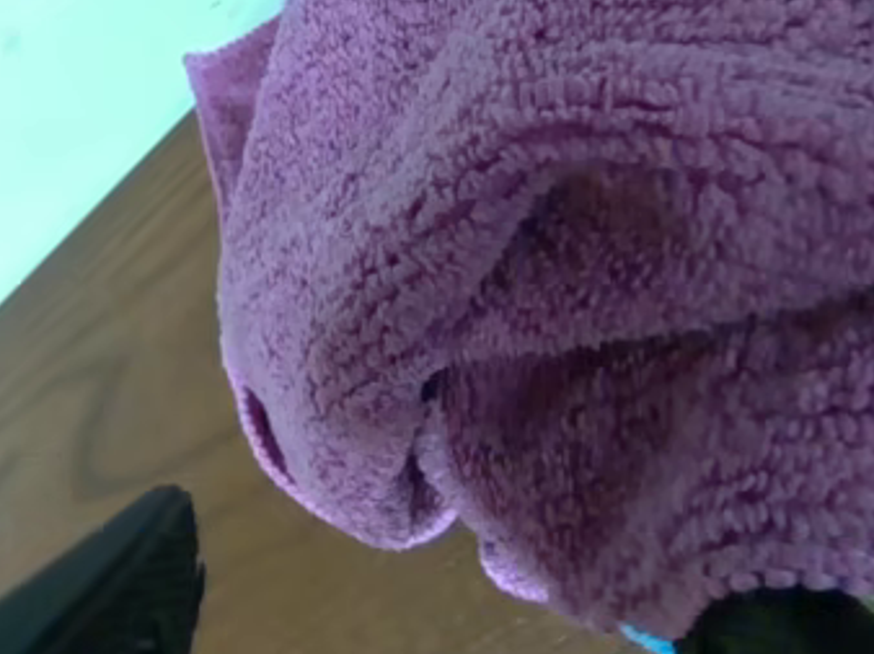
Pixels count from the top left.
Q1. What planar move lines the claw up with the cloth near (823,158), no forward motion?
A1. Translate 4.3 cm right and 4.2 cm up.

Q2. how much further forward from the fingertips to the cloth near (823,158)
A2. Approx. 1.6 cm.

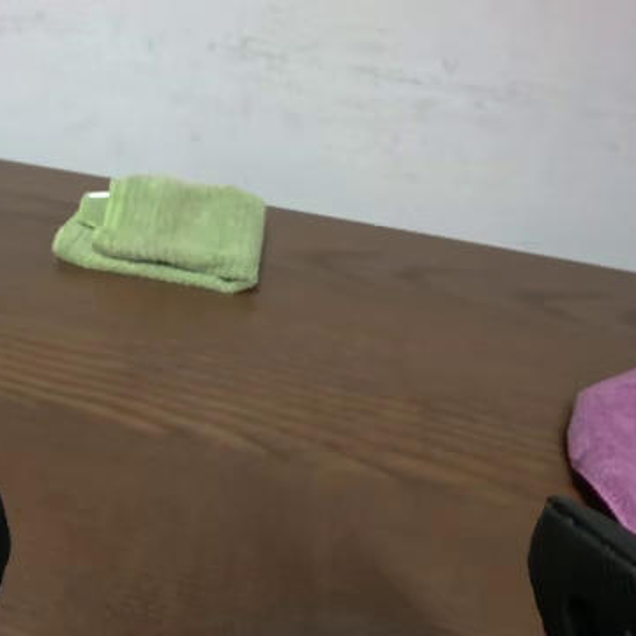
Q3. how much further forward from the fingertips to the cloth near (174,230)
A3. Approx. 39.4 cm.

